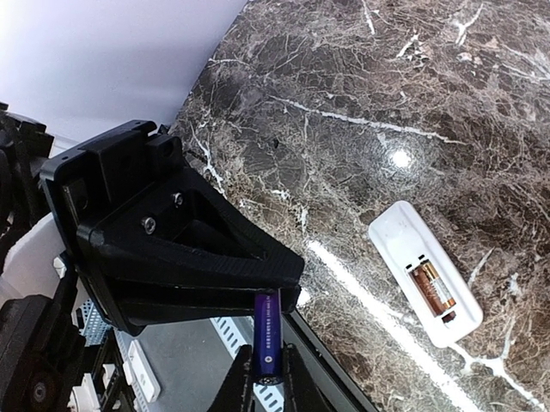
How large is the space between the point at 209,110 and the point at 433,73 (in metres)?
0.39

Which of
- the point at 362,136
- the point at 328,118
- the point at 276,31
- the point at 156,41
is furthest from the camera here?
the point at 156,41

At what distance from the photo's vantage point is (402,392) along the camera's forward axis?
0.705 ft

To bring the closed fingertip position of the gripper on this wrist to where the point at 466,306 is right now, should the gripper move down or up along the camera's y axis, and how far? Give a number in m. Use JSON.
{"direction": "down", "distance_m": 0.026}

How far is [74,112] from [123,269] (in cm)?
60.4

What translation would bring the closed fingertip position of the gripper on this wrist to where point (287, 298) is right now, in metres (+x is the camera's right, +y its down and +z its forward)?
(0.008, -0.015, 0.022)

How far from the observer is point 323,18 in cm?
37.0

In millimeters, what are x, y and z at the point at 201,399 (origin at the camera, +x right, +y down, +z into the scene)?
(-103, 303, 387)

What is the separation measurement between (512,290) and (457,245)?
0.210ft

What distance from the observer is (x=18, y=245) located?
9.3 cm

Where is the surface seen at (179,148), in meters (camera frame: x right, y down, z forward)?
(-0.044, -0.029, 0.142)

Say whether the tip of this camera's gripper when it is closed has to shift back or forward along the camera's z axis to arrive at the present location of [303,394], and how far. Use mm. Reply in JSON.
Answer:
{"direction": "back", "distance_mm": 30}

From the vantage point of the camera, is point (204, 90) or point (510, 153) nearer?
point (510, 153)

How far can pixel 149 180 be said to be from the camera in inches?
5.31

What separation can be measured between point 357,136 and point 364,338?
0.21 m

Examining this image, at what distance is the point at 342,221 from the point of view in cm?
29.9

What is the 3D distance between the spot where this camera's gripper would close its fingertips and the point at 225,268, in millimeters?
35

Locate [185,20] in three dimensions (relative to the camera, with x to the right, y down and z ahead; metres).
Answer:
(-0.175, -0.398, 0.525)

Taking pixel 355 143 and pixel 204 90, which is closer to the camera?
pixel 355 143

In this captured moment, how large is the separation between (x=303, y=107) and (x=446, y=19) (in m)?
0.21

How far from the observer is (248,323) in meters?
0.35

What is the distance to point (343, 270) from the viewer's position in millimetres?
287

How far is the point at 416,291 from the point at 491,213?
0.09 m

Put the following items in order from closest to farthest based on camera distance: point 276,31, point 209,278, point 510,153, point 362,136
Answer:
1. point 209,278
2. point 510,153
3. point 362,136
4. point 276,31

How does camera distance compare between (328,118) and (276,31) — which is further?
(276,31)

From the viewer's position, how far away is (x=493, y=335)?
17.6 cm

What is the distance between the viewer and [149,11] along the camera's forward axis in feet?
1.57
